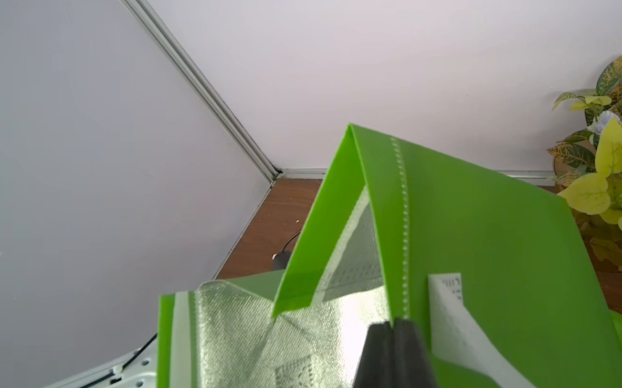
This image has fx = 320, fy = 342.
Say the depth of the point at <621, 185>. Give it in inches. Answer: 12.0 in.
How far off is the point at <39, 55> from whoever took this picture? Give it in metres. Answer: 0.677 m.
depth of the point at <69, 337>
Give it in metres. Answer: 0.750 m.
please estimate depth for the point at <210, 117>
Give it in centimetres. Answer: 95.3 cm.
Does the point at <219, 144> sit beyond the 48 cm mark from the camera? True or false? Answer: True.
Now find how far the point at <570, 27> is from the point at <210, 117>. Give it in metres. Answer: 0.859 m.
